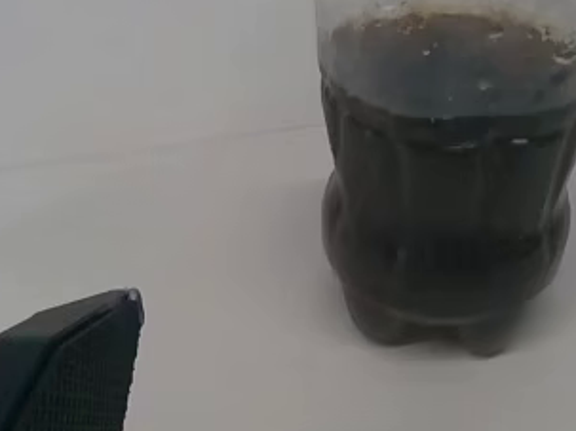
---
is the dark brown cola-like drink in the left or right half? right
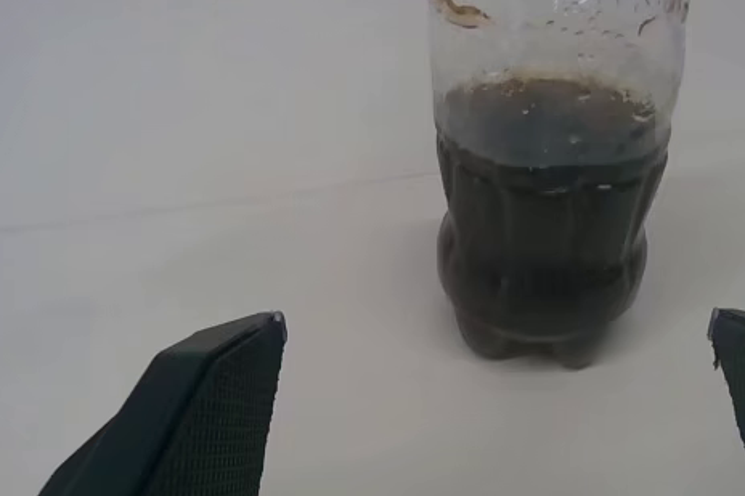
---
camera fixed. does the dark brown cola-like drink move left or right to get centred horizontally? left
